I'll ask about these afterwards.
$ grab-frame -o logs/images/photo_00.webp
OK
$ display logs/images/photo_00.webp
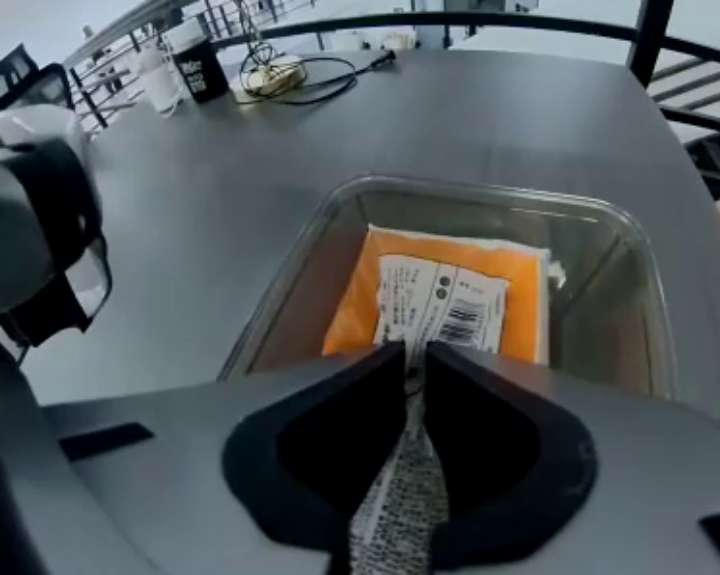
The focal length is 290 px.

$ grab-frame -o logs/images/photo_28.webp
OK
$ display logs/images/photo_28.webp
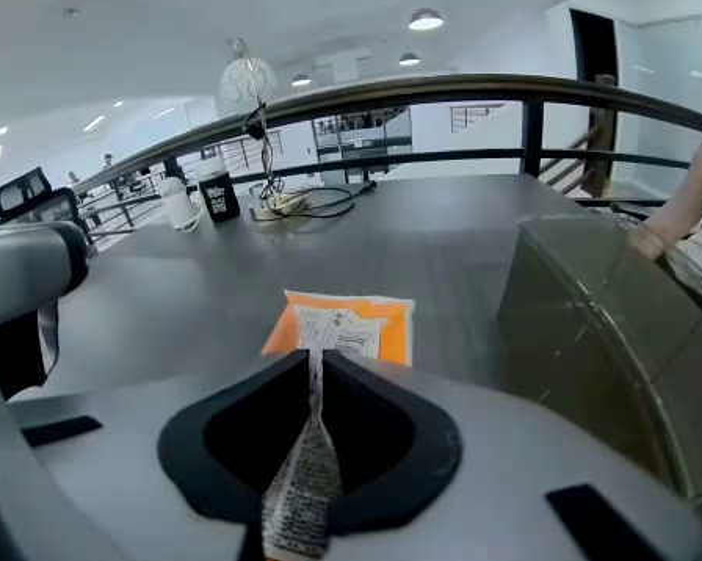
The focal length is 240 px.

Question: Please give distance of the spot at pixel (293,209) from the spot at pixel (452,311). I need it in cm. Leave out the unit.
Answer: 38.5

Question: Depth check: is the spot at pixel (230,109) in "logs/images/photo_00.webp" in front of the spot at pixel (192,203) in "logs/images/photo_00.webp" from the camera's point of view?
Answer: no

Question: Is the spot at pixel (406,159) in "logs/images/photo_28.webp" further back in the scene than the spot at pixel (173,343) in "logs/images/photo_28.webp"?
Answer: yes

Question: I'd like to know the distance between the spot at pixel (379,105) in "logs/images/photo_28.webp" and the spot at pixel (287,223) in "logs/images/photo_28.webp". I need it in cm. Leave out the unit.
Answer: 46.2

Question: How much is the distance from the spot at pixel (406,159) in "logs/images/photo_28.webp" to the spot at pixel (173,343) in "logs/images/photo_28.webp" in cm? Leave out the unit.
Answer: 76.0

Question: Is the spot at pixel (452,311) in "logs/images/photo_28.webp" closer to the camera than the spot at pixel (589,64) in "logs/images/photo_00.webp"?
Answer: yes

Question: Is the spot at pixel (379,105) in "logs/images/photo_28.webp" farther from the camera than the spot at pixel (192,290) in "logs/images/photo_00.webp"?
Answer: yes

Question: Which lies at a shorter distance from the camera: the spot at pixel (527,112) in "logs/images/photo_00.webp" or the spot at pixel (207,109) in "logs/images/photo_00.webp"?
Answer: spot at pixel (527,112) in "logs/images/photo_00.webp"

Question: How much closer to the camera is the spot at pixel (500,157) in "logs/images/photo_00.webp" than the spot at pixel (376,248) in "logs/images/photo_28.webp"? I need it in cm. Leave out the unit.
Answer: 9.4

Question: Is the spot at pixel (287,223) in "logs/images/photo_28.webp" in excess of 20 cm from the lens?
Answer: yes

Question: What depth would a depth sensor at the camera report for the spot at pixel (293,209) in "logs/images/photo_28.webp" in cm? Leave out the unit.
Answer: 48.5

